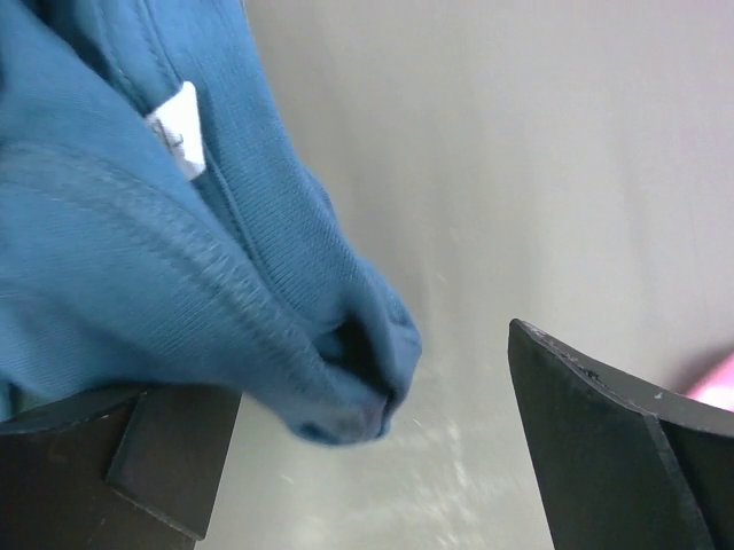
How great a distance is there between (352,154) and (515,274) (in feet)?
0.345

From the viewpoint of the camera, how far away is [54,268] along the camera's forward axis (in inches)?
3.03

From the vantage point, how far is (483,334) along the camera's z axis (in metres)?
0.227

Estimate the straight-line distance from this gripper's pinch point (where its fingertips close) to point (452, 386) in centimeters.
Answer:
8.7

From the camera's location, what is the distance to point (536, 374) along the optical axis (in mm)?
122

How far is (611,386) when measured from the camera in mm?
89

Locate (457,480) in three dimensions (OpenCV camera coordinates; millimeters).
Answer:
(41, 99, 215)

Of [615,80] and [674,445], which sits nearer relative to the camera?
[674,445]

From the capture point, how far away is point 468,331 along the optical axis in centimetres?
22.5

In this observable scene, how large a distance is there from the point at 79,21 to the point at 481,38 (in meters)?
0.207

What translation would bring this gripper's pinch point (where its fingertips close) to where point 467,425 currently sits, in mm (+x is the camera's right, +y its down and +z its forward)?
(45, 55, 70)

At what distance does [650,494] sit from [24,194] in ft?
0.374

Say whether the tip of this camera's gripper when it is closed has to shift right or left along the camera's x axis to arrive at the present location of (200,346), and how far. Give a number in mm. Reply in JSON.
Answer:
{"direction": "left", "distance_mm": 34}

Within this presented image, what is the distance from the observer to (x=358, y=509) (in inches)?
7.85

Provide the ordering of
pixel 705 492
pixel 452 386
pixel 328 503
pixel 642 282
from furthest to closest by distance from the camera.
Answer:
pixel 642 282 → pixel 452 386 → pixel 328 503 → pixel 705 492

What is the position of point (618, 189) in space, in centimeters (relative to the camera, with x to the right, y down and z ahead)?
(14.6, -5.1, 26.5)

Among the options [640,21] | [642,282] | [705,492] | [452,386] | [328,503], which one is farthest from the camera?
[640,21]

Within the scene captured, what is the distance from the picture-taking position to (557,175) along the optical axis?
25.2 cm

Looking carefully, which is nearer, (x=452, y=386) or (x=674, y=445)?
(x=674, y=445)

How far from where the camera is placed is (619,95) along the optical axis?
273 millimetres

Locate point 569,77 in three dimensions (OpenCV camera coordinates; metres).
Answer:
(0.116, -0.117, 0.262)

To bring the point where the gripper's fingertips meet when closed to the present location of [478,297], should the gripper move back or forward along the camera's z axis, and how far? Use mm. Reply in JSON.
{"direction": "forward", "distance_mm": 79}

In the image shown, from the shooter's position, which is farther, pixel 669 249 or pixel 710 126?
pixel 710 126

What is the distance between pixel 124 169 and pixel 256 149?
0.096 ft

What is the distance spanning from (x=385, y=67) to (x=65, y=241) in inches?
7.48

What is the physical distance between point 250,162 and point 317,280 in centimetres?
3.0

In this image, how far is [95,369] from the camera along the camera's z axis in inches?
3.50
